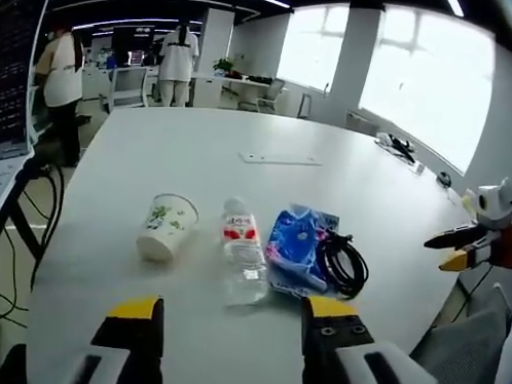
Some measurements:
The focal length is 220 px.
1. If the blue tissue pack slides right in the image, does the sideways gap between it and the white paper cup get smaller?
no
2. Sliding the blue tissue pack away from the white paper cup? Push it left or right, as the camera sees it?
right
